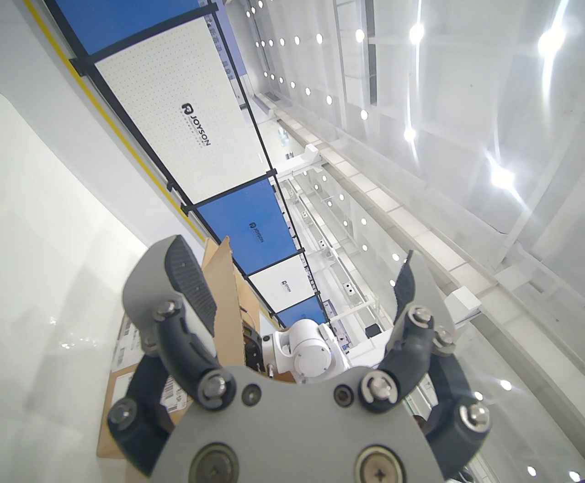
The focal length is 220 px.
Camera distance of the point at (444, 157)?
754.0 centimetres

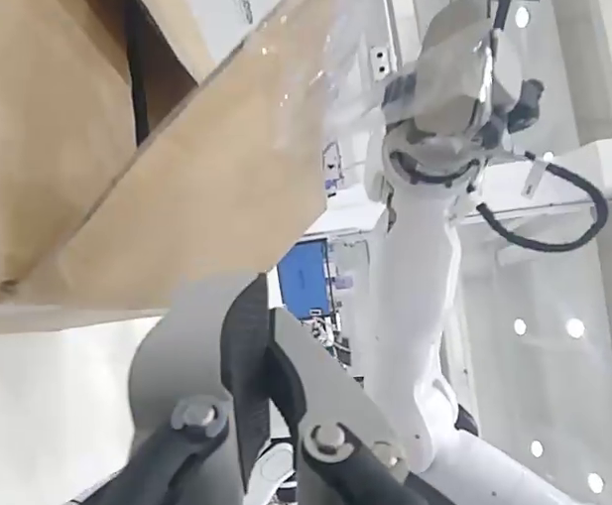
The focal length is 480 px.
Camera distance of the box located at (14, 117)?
12.9 centimetres

